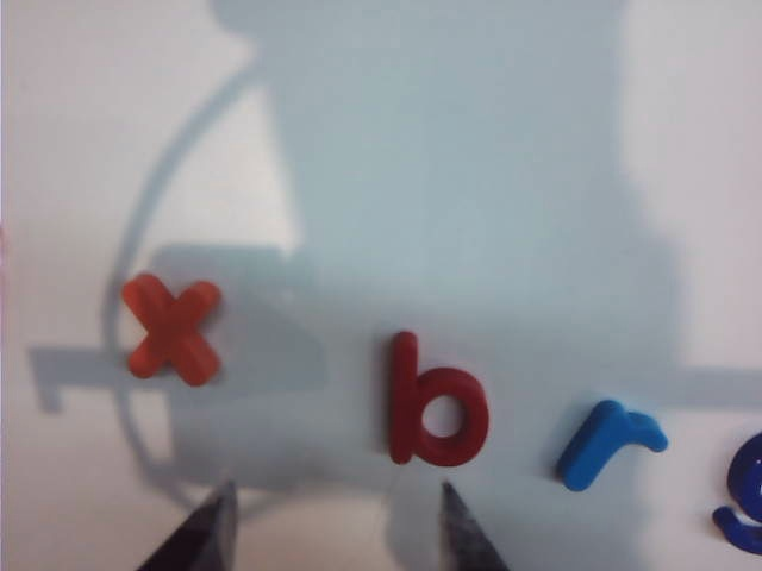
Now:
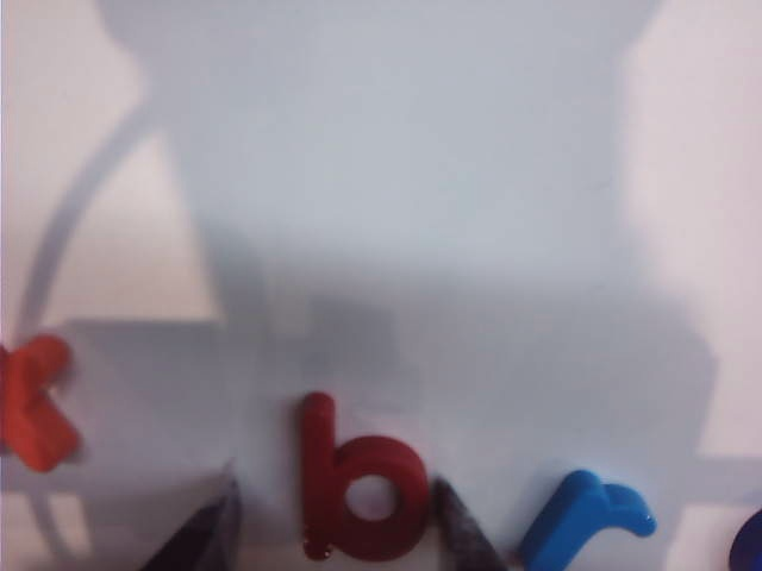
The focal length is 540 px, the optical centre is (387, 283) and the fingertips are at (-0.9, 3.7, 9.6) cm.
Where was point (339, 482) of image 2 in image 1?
[419, 404]
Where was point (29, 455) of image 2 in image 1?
[185, 374]
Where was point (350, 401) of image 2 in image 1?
[430, 338]
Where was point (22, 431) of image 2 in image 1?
[183, 354]
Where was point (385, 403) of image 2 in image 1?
[455, 342]
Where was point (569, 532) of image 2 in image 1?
[598, 446]
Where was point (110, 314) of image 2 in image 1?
[251, 268]
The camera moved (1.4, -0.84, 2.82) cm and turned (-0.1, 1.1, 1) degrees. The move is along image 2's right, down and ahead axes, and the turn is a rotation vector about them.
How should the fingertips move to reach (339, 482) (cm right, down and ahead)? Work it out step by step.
Same point in image 1: (419, 404)
Lens distortion: small
With the camera's turn undone = (419, 404) rotated by (0.1, -1.1, -1) degrees = (411, 402)
Parallax in y = 402 − 482 = -80 px
Pixels from centre = 402 − 283 = 119 px
Depth = (focal length × move down − pixels from centre × move ahead) ÷ parallax = (540 × (-0.84) − 119 × 2.82) ÷ (-80) = (-453.6 − 335.58) ÷ (-80) = -789.18 ÷ (-80) = 9.9 cm
Right of the camera = (x − centre x) × depth ÷ focal length = (339 − 387) × 9.9 ÷ 540 = -0.9 cm
Down from the camera = (y − centre y) × depth ÷ focal length = (482 − 283) × 9.9 ÷ 540 = 3.6 cm
From the fingertips = (right, down, depth) − fingertips = (-0.9, 3.6, 9.9) − (-0.9, 3.7, 9.6) = (0.0, -0.1, 0.3) cm
Would the fingertips close on that exact spot? yes
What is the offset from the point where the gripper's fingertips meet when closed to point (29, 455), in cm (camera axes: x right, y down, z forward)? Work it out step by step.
Same point in image 1: (185, 374)
Lens distortion: small
With the camera's turn undone = (185, 374) rotated by (0.1, -1.1, -1) degrees = (175, 377)
Parallax in x = 175 − 29 = 146 px
Pixels from centre = 175 − 387 = -212 px
Depth = (focal length × move right − pixels from centre × move ahead) ÷ parallax = (540 × 1.4 − (-212) × 2.82) ÷ 146 = (756 − (-597.84)) ÷ 146 = 1353.84 ÷ 146 = 9.3 cm
Right of the camera = (x − centre x) × depth ÷ focal length = (29 − 387) × 9.3 ÷ 540 = -6.2 cm
Down from the camera = (y − centre y) × depth ÷ focal length = (455 − 283) × 9.3 ÷ 540 = 3.0 cm
From the fingertips = (right, down, depth) − fingertips = (-6.2, 3.0, 9.3) − (-0.9, 3.7, 9.6) = (-5.3, -0.7, -0.3) cm
Would the fingertips close on that exact spot? no
